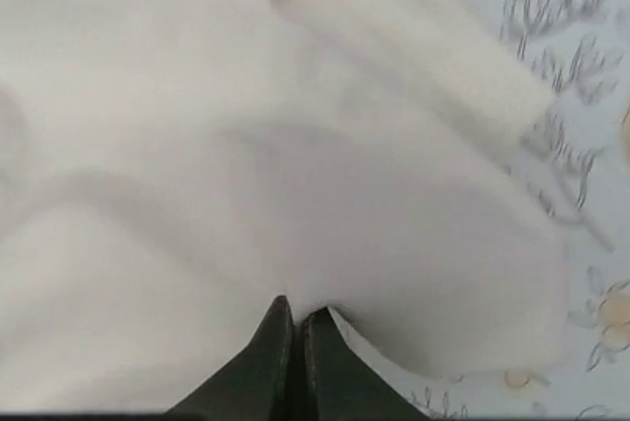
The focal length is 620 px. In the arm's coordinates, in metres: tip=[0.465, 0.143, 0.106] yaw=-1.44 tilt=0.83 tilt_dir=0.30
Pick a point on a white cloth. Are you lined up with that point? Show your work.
White cloth: pixel (233, 115)
Where the gripper would land if lowered straight down: (342, 269)
Gap right in the picture: about -0.036 m
Gap up in the picture: about 0.055 m
Picture right, in the arm's axes = (cos(yaw), sin(yaw)) = (cos(-1.44), sin(-1.44)) = (0.130, -0.991)
Picture up, in the arm's axes = (-sin(yaw), cos(yaw)) = (0.991, 0.130)
Move = gap right * picture right + gap up * picture up = -0.036 * (0.130, -0.991) + 0.055 * (0.991, 0.130) = (0.050, 0.043) m
Goal = tip + move = (0.465, 0.143) + (0.050, 0.043) = (0.515, 0.186) m
Length of the move = sqrt(0.050^2 + 0.043^2) = 0.066 m
Lined up (within 0.02 m)? 0.066 >= 0.02, so no
